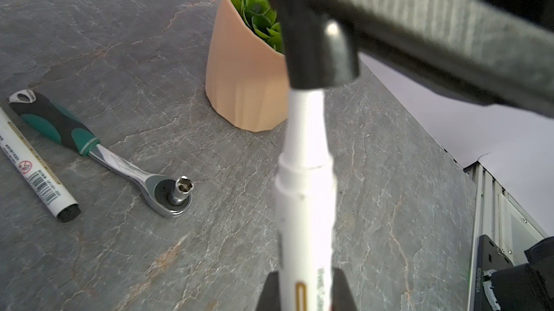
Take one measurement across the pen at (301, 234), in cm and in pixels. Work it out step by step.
Physical size ≈ 1.1 cm
Endpoints: (278, 235), (332, 234)
Apparent size = √((332 - 278)² + (235 - 234)²) = 54 px
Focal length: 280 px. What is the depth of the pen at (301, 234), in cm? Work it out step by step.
Distance = focal length · physical size / apparent size = 280 · 1.1 / 54 = 5.7 cm
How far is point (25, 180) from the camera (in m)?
0.200
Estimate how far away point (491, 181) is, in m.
0.623
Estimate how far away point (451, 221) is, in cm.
45.3
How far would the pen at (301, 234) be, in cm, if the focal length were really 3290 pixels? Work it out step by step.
Distance = focal length · physical size / apparent size = 3290 · 1.1 / 54 = 67.0 cm
